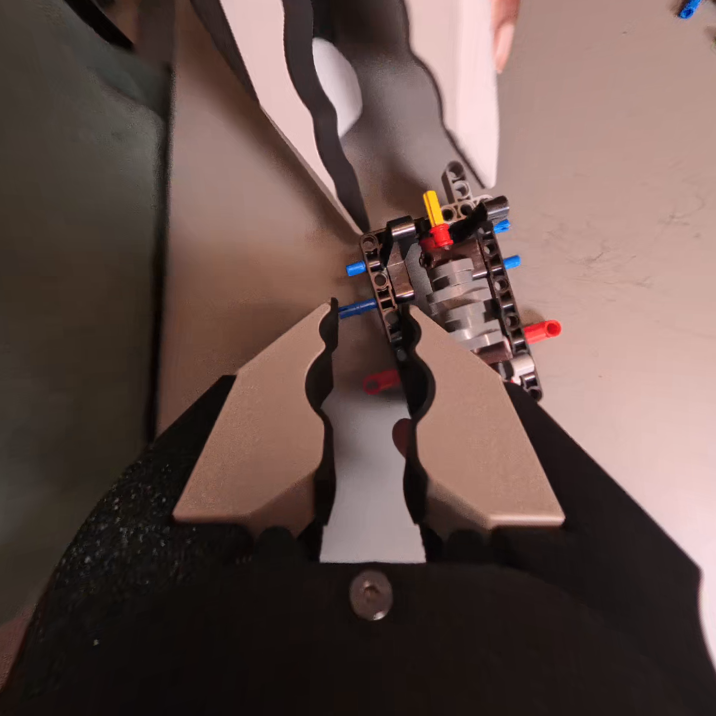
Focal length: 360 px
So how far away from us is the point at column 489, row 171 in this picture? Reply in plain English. The point at column 489, row 171 sits about 123 mm away.
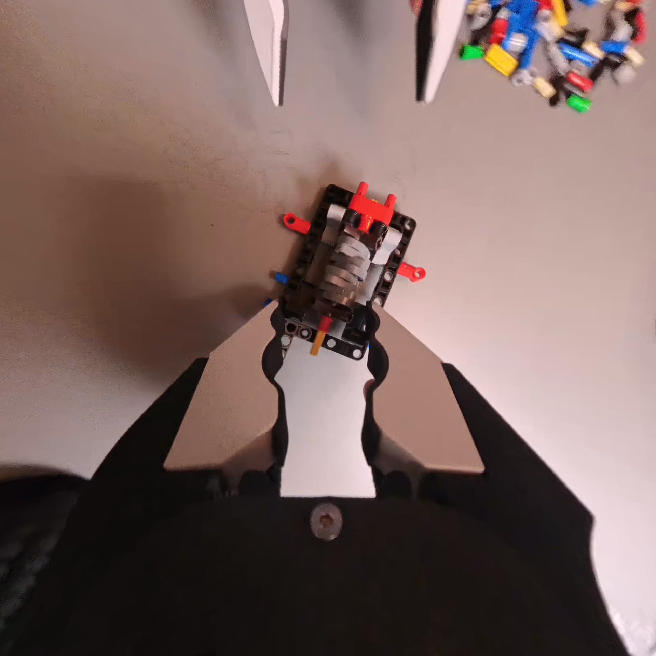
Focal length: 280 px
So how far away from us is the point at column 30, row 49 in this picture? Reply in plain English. The point at column 30, row 49 sits about 141 mm away.
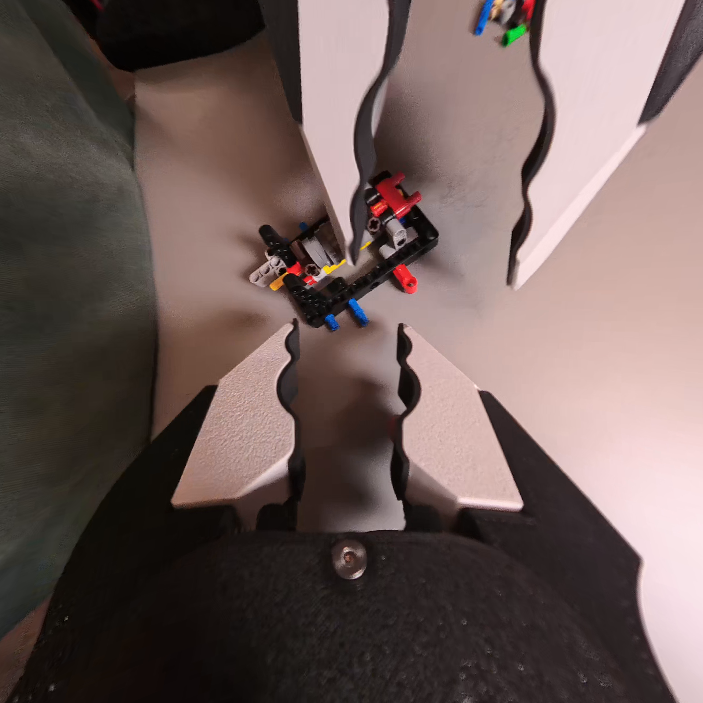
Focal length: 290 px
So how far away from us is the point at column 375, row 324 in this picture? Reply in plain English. The point at column 375, row 324 sits about 172 mm away.
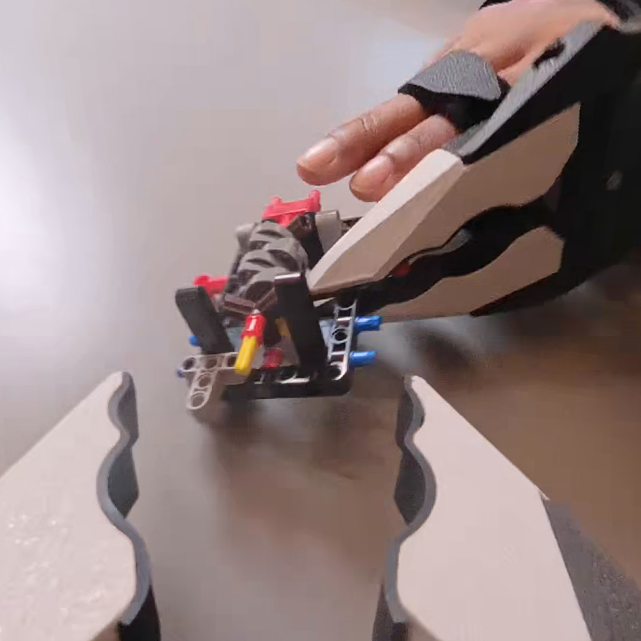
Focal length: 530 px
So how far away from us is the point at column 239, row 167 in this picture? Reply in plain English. The point at column 239, row 167 sits about 302 mm away.
